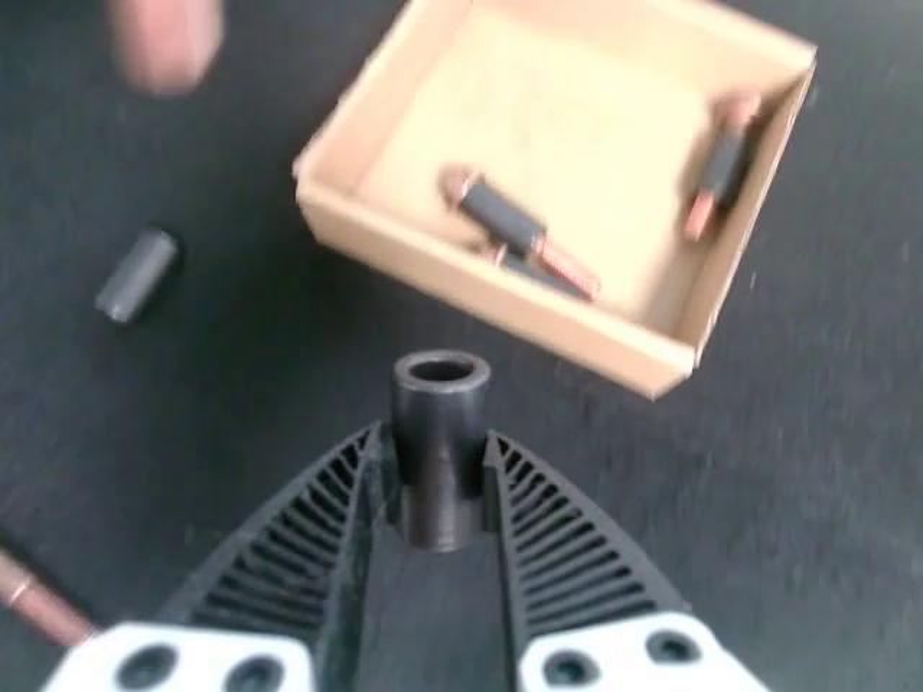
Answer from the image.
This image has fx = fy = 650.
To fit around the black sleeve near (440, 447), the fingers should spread 17 mm.
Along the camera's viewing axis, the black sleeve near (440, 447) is 122 mm out.
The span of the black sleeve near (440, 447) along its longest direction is 40 mm.
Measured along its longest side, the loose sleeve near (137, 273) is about 44 mm.
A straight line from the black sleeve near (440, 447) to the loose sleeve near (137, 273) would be 183 mm long.
